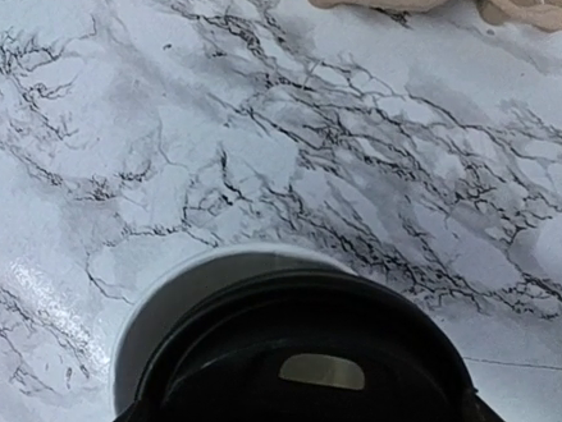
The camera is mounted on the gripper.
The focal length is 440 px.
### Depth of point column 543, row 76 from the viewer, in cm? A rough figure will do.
24 cm

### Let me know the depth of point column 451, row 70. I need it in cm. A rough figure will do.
24 cm

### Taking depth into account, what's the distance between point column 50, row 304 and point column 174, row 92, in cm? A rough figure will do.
14 cm

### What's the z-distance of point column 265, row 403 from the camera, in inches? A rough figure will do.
3 in

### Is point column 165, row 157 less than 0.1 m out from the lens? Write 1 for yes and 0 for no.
0

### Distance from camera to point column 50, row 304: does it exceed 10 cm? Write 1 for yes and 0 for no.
1

